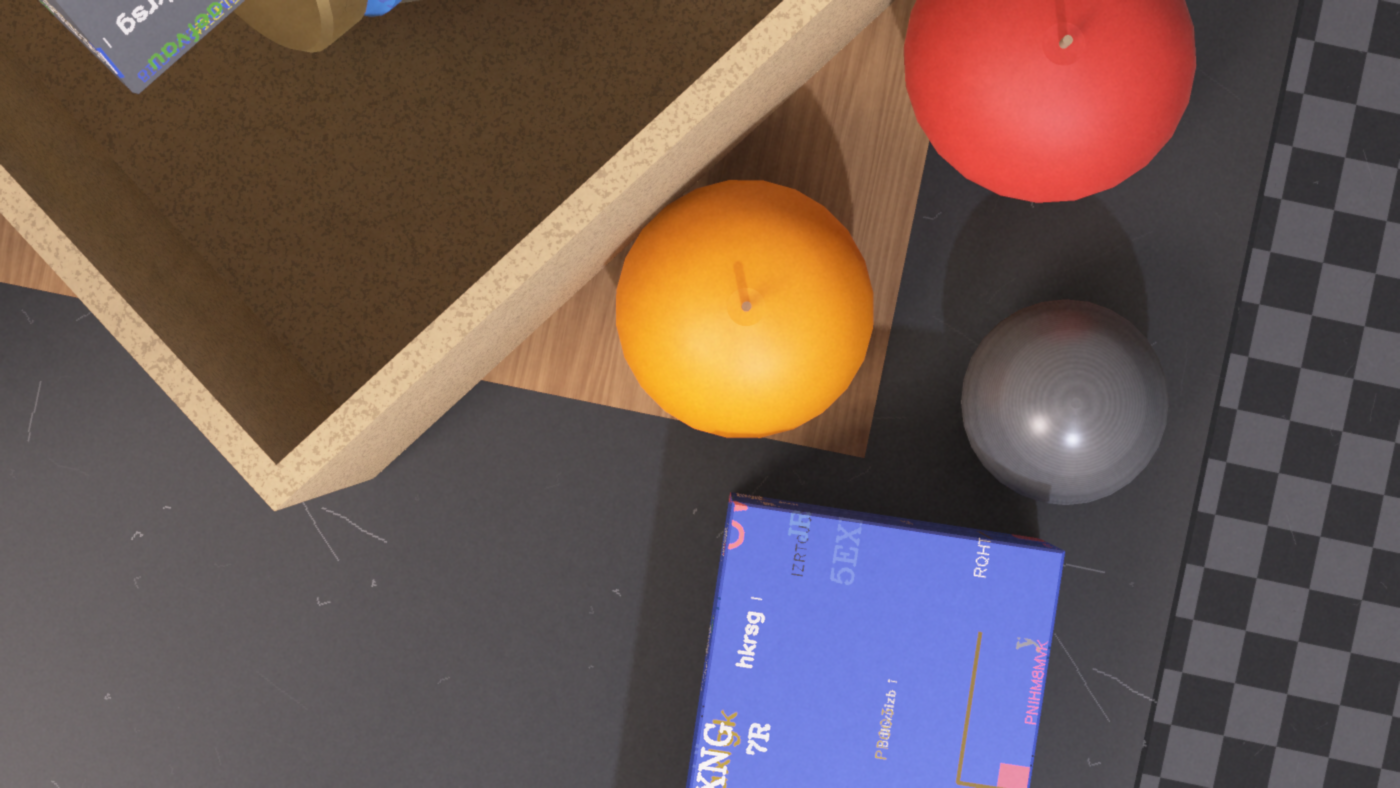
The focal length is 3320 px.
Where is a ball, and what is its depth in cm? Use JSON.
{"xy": [1065, 402], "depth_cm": 88.9}
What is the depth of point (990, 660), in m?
0.880
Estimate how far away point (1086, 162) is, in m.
0.884
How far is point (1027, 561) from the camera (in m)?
0.880
